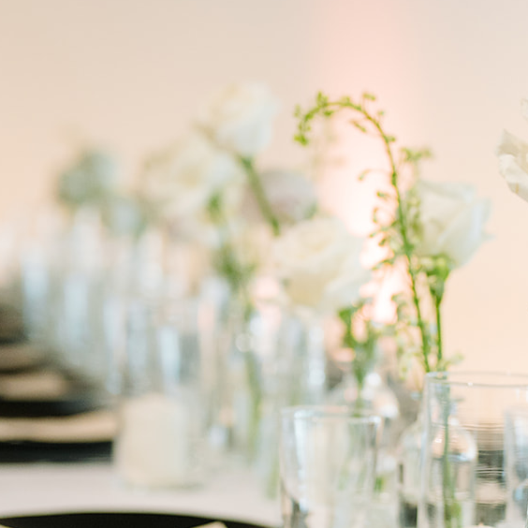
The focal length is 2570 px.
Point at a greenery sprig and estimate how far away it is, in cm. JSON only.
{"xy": [394, 227], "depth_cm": 154.9}
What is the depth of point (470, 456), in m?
1.342
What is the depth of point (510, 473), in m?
1.337
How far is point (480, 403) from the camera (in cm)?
133.2
